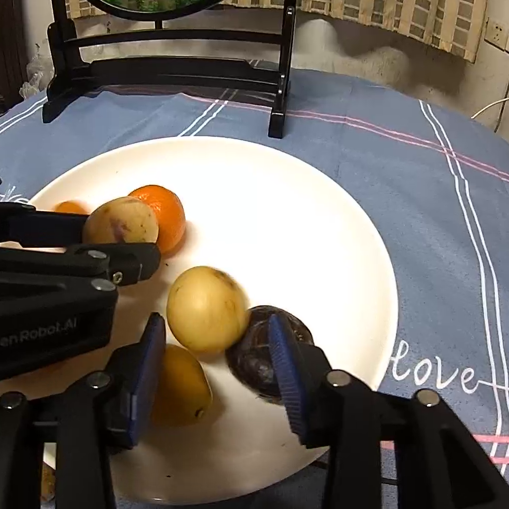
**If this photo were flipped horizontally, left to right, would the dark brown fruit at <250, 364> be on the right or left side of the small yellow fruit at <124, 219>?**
left

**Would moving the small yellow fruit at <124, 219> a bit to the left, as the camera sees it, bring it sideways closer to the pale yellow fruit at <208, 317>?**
no

